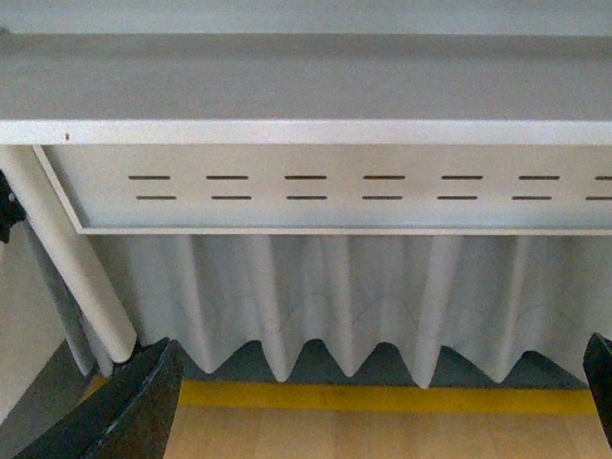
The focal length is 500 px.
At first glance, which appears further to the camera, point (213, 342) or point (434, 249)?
point (213, 342)

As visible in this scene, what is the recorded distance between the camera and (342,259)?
0.670 m

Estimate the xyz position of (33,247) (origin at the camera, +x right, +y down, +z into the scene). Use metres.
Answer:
(-0.352, 0.023, 0.662)

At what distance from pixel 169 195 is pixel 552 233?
0.466m

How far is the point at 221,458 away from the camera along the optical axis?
2.407 feet

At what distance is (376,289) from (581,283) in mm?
286

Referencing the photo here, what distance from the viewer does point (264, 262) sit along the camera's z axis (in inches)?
26.67

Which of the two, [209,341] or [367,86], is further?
[209,341]

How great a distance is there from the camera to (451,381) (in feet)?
2.744

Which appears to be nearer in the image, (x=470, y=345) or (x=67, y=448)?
(x=67, y=448)

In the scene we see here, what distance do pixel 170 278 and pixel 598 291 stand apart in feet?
1.969

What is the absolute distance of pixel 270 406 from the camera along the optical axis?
0.814m

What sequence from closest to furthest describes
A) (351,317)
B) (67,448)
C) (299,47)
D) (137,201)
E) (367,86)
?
(67,448), (367,86), (299,47), (137,201), (351,317)

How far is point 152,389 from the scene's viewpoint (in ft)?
0.283

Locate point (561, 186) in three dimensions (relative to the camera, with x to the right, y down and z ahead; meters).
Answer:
(0.295, -0.050, 0.566)

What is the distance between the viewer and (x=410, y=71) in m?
0.434

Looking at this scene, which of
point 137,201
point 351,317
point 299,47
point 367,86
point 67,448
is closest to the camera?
point 67,448

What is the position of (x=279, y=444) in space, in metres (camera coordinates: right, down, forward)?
(-0.039, 0.322, 0.748)

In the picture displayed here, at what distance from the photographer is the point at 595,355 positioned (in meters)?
0.093

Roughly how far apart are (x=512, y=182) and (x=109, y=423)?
556 mm

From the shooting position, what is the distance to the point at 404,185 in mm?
573

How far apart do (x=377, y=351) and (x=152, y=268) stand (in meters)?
0.376

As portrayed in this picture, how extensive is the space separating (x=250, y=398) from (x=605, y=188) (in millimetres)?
609
